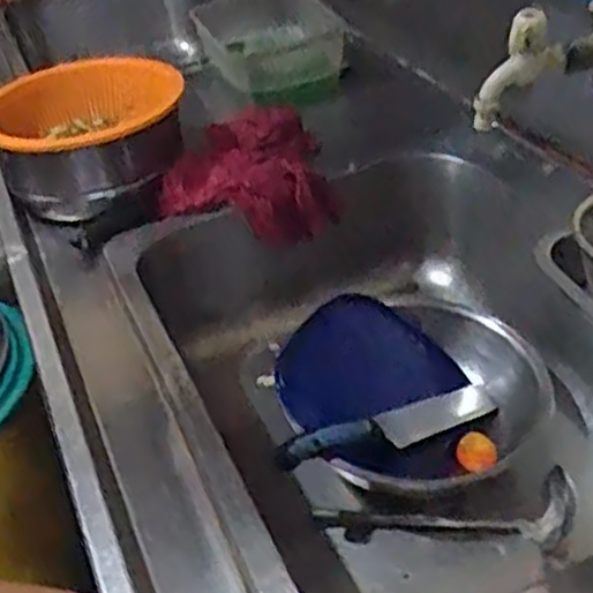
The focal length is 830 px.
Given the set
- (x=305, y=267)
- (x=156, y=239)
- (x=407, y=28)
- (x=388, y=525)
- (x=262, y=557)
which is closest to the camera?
(x=262, y=557)

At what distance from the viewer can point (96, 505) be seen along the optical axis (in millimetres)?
635

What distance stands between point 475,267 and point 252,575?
59.7 centimetres

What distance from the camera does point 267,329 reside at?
41.74 inches

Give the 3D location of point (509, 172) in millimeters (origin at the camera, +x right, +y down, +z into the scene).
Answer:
(264, -154, 1038)

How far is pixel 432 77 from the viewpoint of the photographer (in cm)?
133.6

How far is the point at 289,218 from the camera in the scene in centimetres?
104.2

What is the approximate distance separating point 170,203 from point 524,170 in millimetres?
436

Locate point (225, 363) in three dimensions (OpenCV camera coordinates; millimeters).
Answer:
(-88, 84, 1036)

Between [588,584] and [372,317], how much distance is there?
0.457 m

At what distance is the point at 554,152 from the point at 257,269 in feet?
1.269

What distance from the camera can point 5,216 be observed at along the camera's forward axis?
108.4 cm

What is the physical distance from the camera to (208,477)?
667 mm

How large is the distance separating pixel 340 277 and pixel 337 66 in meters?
0.374

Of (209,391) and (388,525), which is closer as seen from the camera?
(388,525)

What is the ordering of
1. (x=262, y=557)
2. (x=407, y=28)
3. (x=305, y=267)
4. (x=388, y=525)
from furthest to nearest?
(x=407, y=28), (x=305, y=267), (x=388, y=525), (x=262, y=557)

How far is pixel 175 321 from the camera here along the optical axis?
102.5 centimetres

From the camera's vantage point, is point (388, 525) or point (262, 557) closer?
point (262, 557)

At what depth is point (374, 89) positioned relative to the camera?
4.339ft

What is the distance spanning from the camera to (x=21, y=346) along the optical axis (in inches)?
45.94

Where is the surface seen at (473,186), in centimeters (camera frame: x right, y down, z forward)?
(22.4, -13.9, 105.7)

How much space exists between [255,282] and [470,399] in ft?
0.985

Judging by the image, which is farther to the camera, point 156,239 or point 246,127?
point 246,127
